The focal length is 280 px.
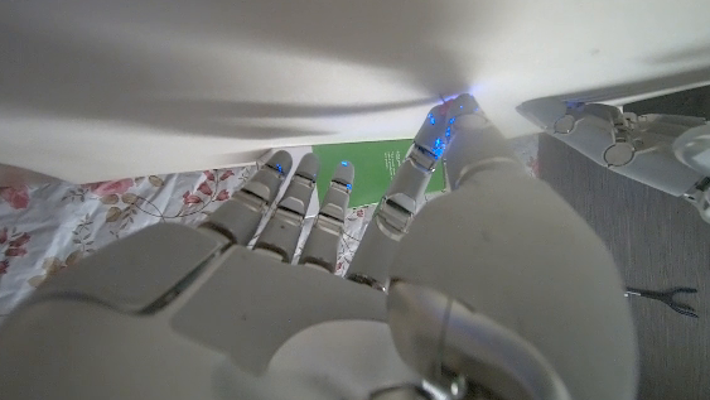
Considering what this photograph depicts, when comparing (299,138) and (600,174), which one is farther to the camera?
(600,174)

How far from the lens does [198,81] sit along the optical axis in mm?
83

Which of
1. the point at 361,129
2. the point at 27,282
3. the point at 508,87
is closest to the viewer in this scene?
the point at 508,87

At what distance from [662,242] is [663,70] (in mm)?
2241

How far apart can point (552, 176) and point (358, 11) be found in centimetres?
239.4

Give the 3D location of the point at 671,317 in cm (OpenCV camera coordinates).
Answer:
(184.7, 63.3, 163.5)

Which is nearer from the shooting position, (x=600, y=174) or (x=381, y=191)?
(x=381, y=191)

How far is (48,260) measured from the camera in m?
0.418

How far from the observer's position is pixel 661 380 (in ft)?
5.568

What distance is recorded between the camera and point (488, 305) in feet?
0.154

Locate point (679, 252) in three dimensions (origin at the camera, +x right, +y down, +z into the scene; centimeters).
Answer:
(184.0, 27.8, 158.9)

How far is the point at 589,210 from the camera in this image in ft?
6.113

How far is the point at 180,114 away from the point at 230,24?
0.069 m

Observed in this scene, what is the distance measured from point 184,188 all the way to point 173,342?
0.530m

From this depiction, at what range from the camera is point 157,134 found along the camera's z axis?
0.448 feet

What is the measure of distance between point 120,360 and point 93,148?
145 mm

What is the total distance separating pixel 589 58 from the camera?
4.17 inches

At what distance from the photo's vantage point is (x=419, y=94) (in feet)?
0.410

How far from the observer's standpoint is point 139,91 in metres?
0.084

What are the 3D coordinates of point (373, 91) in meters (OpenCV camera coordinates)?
(0.008, -0.041, 0.114)

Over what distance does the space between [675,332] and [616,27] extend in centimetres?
248.5

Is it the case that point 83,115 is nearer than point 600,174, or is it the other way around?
point 83,115

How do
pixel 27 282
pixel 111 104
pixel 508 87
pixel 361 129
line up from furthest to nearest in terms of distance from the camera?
pixel 27 282 → pixel 361 129 → pixel 508 87 → pixel 111 104
